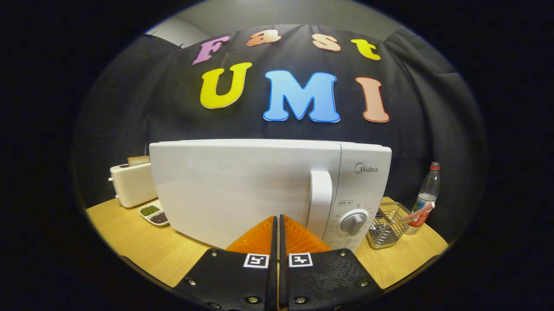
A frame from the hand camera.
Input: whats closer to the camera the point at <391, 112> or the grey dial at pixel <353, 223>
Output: the grey dial at pixel <353, 223>
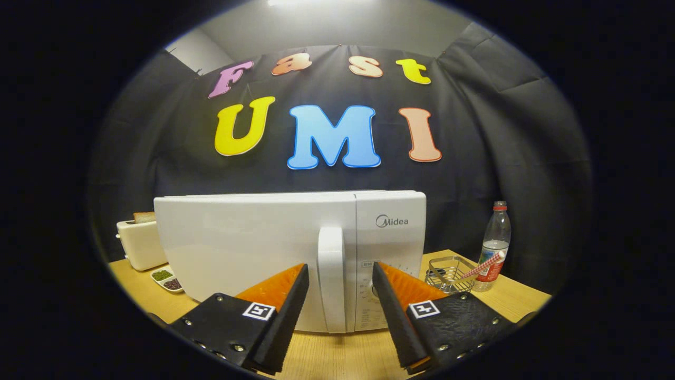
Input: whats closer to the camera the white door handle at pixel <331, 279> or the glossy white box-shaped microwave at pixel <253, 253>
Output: the white door handle
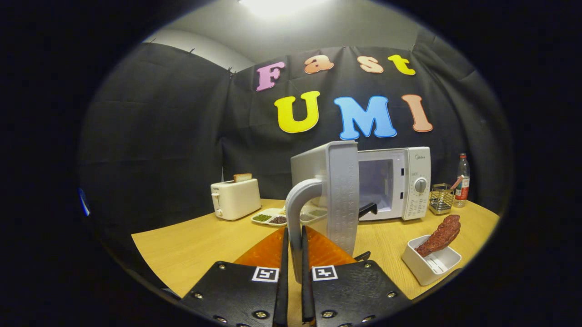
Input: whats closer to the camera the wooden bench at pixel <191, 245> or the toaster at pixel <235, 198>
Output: the wooden bench
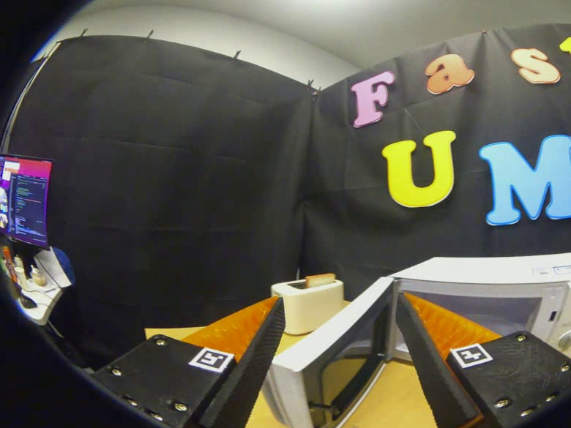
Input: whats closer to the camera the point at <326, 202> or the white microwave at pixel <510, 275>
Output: the white microwave at pixel <510, 275>
